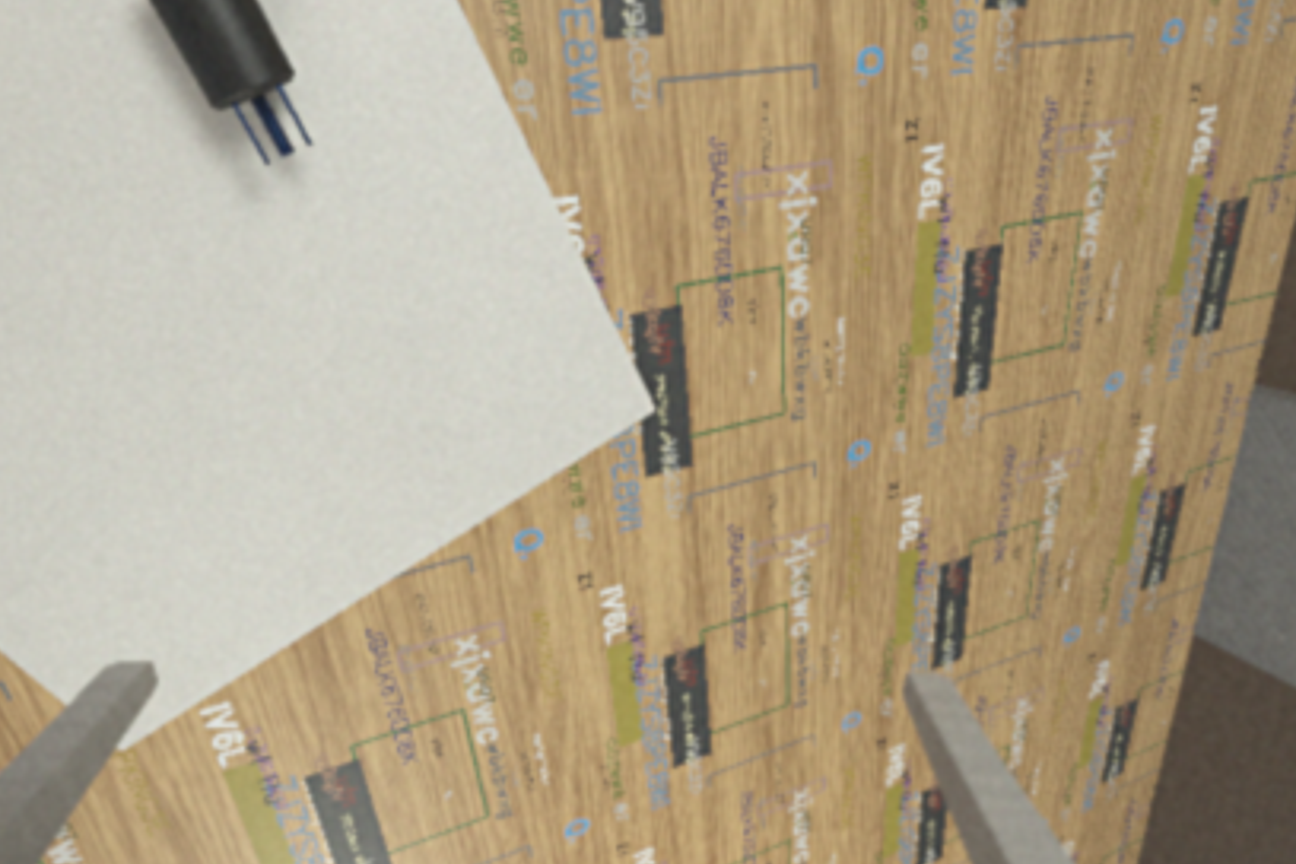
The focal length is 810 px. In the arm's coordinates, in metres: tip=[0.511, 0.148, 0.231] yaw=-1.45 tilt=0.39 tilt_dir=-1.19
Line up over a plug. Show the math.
Plug: pixel (220, 33)
Spot straight below the gripper: (375, 363)
Error right in the picture ≈ -0.031 m
Error up in the picture ≈ 0.092 m
Picture right, in the arm's axes = (cos(yaw), sin(yaw)) = (cos(-1.45), sin(-1.45)) = (0.121, -0.993)
Picture up, in the arm's axes = (-sin(yaw), cos(yaw)) = (0.993, 0.121)
Move = error right · picture right + error up · picture up = -0.031 · (0.121, -0.993) + 0.092 · (0.993, 0.121) = (0.088, 0.042) m
New position = tip + move = (0.511, 0.148) + (0.088, 0.042) = (0.599, 0.190) m
Distance to move = √(0.088² + 0.042²) = 0.098 m
Lined up already (within 0.02 m)? 0.098 ≥ 0.02, so no
